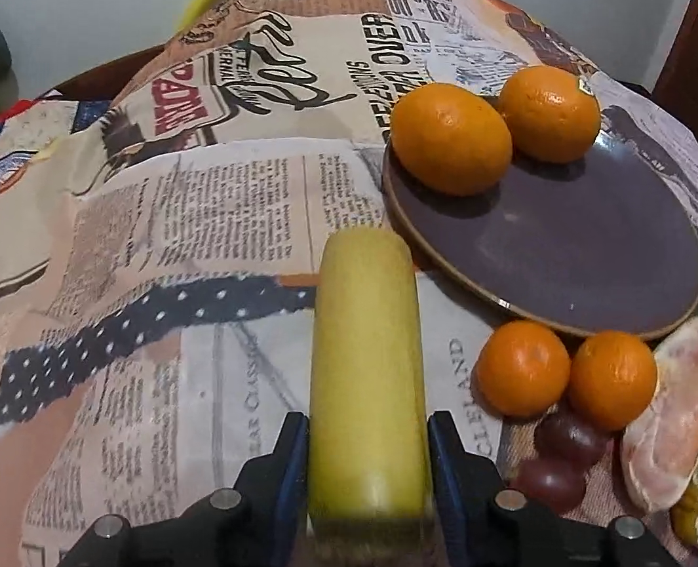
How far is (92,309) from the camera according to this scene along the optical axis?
164mm

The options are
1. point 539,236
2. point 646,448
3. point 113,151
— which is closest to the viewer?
point 646,448

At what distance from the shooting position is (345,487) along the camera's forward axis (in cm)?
9.2

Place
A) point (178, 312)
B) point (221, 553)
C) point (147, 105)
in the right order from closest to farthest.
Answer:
point (221, 553), point (178, 312), point (147, 105)

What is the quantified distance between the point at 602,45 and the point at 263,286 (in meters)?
2.233

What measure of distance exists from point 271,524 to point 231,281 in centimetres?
10.6

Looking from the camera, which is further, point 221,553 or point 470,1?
point 470,1

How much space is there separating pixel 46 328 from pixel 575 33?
84.24 inches

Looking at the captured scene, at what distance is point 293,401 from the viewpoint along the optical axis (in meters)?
0.132

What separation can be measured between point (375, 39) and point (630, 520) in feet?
1.568

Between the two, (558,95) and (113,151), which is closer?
(558,95)

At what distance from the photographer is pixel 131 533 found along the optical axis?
6.1 centimetres

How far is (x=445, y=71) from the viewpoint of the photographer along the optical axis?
36.4cm

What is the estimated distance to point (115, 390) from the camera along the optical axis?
0.421 ft

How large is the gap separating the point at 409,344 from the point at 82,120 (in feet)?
2.750

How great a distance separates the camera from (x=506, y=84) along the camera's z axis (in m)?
0.209

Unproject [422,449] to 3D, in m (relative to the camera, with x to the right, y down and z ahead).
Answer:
(0.020, 0.045, 0.101)

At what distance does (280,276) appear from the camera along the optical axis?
0.162 m

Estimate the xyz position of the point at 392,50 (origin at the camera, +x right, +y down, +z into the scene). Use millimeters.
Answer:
(44, -260, 392)

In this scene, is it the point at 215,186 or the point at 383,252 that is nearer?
the point at 383,252

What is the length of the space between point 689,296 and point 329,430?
18.8cm

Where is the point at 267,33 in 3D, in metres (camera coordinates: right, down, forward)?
(-0.091, -0.271, 0.368)

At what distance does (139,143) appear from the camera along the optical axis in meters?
0.231
